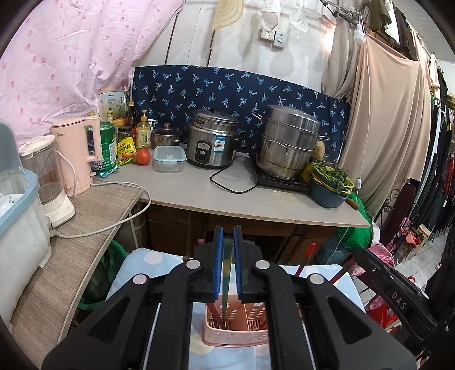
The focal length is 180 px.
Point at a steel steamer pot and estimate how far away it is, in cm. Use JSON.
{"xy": [290, 139], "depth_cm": 69.4}
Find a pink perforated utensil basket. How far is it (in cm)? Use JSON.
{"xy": [236, 333], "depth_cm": 17.1}
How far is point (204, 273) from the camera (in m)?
0.075
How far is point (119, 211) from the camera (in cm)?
42.8
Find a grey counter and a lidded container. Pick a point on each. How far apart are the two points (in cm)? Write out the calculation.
Grey counter: at (227, 196), depth ≈ 66.7 cm
Lidded container: at (169, 158), depth ≈ 71.7 cm
Offset across the image ≈ 29.7 cm
Depth offset = 71.7 − 66.7 = 5.0 cm
Total distance = √(offset across the image² + depth offset²) = √(29.7² + 5.0²) = 30.1 cm
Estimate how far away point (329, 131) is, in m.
0.953
